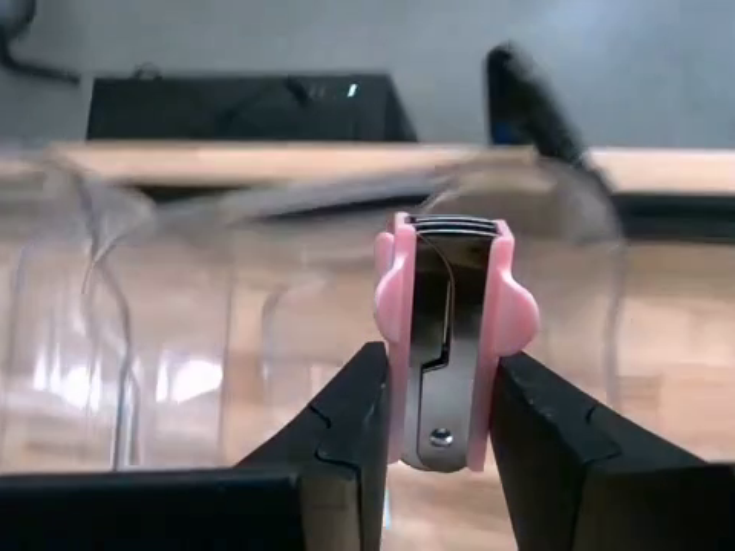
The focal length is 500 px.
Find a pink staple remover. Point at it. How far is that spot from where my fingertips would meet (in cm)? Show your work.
Where the fingertips would meet: at (443, 360), depth ≈ 10.9 cm
Pink staple remover: at (455, 308), depth ≈ 9.3 cm
Ahead = object depth - fingertip depth = 9.3 - 10.9 = -1.6 cm
Right of the fingertips ≈ 0.1 cm
Down from the fingertips ≈ -1.2 cm
Distance = sqrt(ahead^2 + right^2 + down^2) = sqrt((-1.6)^2 + 0.1^2 + (-1.2)^2) = 2.0 cm
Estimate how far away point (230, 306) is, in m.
0.269
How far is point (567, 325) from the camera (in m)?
0.232
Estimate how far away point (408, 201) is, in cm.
24.1
